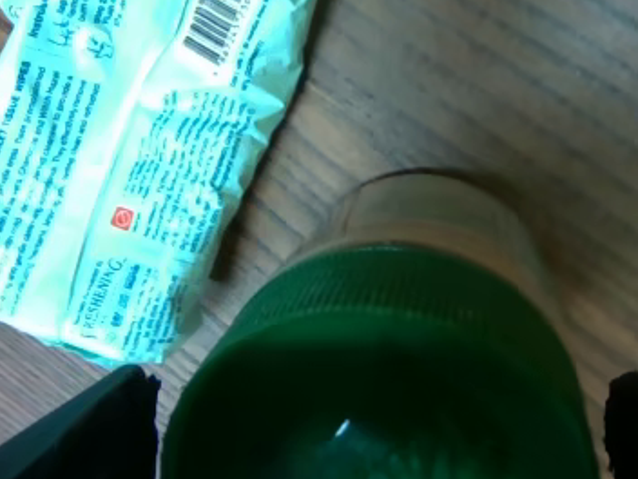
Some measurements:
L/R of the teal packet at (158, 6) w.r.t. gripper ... left
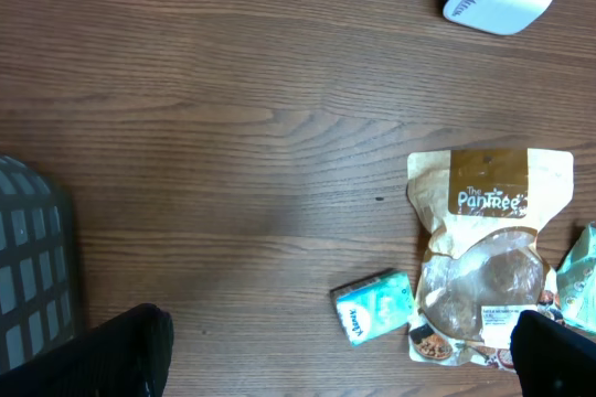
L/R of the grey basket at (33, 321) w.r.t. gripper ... left
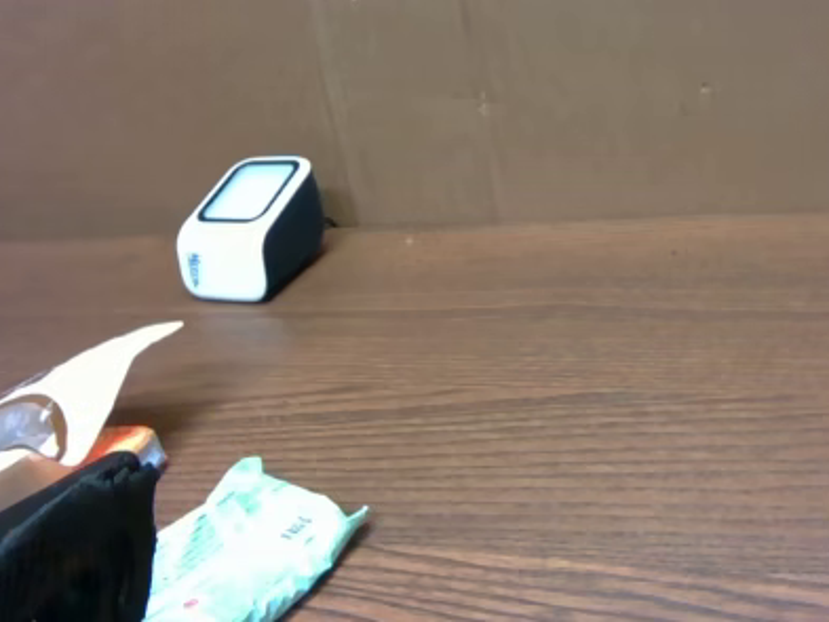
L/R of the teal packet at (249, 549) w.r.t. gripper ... left
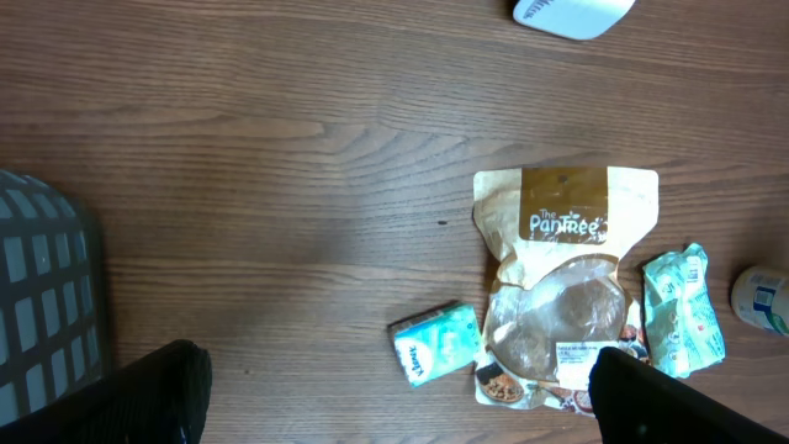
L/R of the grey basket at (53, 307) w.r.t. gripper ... left
